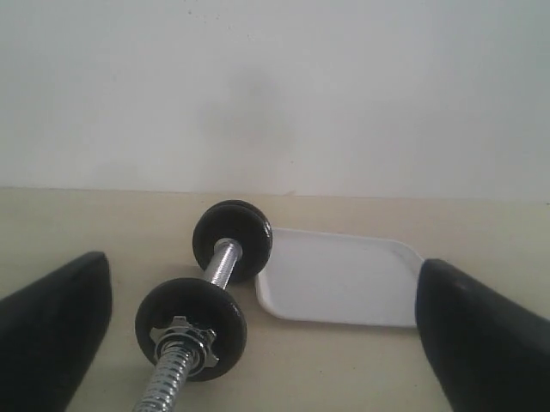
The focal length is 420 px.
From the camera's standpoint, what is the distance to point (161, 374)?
0.292 m

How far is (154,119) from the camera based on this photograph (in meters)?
0.646

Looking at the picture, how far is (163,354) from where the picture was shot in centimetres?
31.1

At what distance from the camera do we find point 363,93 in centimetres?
73.5

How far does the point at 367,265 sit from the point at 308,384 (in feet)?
0.807

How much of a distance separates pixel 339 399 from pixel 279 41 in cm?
49.8

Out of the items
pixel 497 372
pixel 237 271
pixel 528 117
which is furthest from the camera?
pixel 528 117

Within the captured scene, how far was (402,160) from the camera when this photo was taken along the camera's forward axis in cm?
83.1

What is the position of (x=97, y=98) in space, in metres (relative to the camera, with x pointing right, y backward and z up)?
(-0.250, -0.606, 0.126)

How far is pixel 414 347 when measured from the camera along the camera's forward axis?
1.481 feet

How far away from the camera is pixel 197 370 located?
319 millimetres

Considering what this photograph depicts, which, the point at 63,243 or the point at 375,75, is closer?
the point at 63,243

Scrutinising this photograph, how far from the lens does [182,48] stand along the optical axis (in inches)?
24.10

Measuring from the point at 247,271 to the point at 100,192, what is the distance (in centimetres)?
30.7

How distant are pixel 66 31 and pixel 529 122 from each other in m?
0.866

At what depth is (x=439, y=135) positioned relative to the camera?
2.718ft

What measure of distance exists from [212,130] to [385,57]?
0.315 meters

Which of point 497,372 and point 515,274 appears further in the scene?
point 515,274

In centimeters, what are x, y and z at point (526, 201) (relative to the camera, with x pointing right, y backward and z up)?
(58.9, -99.6, -3.3)

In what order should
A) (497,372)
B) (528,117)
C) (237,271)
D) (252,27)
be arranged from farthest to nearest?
(528,117) > (252,27) > (237,271) > (497,372)

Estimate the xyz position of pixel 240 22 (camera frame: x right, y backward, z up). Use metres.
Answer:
(-0.049, -0.622, 0.240)

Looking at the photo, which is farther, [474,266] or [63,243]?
[474,266]

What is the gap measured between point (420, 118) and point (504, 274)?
0.308 meters
